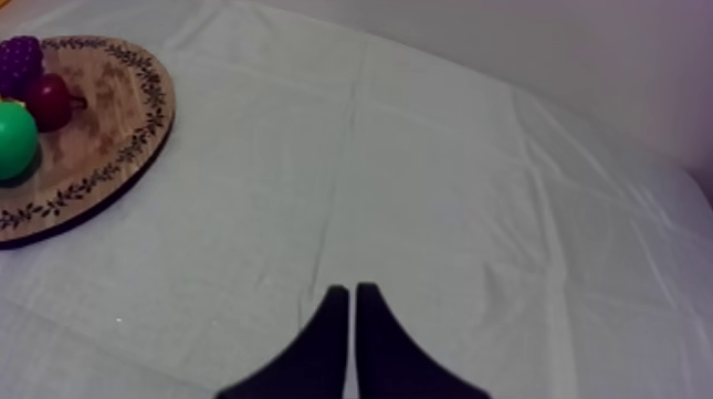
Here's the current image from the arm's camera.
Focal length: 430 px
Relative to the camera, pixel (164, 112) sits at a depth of 37.0 cm.
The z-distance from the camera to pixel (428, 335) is 29.1 cm.
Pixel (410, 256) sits 33.7 cm from the camera.
